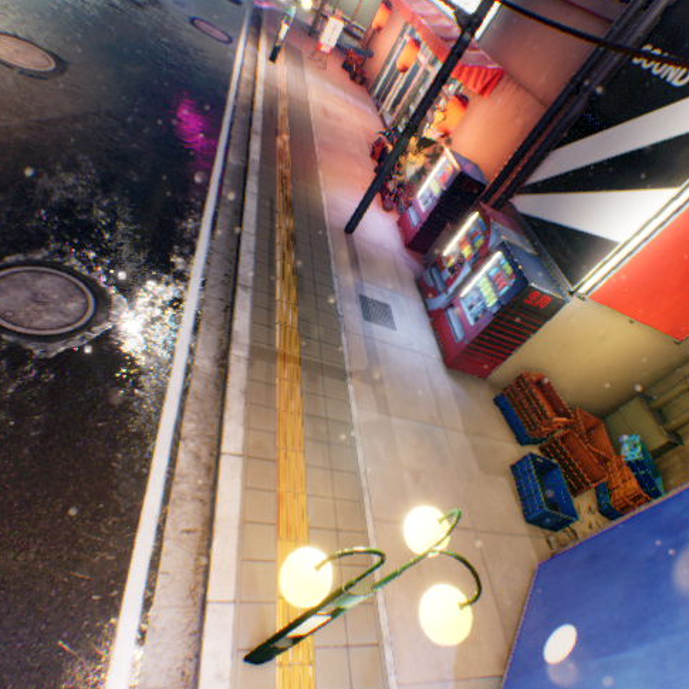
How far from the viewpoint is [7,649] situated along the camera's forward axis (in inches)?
131

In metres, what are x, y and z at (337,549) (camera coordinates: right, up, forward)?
(-0.05, -2.08, 4.71)

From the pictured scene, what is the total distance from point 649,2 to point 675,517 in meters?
7.82

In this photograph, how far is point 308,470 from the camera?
516 centimetres

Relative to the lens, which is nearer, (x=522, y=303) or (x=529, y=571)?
(x=529, y=571)

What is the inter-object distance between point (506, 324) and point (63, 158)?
7252 millimetres

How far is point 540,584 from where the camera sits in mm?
5265

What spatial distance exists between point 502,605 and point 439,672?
1229 mm

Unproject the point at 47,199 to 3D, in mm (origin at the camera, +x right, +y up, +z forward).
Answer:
(-3968, 1961, 6275)

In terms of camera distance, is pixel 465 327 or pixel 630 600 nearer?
pixel 630 600

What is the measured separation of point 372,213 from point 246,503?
7878 millimetres

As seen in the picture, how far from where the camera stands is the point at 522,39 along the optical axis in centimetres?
1023

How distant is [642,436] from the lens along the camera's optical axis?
330 inches

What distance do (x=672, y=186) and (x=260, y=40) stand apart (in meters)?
15.2

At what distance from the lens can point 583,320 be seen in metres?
7.23

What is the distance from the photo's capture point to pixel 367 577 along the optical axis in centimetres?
466

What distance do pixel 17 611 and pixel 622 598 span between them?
15.9 ft

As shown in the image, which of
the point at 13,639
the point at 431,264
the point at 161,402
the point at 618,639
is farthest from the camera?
the point at 431,264

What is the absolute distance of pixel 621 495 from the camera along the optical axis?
22.9ft

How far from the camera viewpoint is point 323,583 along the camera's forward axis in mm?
2388

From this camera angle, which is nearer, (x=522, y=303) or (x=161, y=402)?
(x=161, y=402)

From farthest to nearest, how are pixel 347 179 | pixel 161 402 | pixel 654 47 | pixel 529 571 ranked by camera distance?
pixel 347 179 > pixel 654 47 > pixel 529 571 > pixel 161 402

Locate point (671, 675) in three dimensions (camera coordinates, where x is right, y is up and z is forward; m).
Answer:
(2.22, -2.23, 3.03)
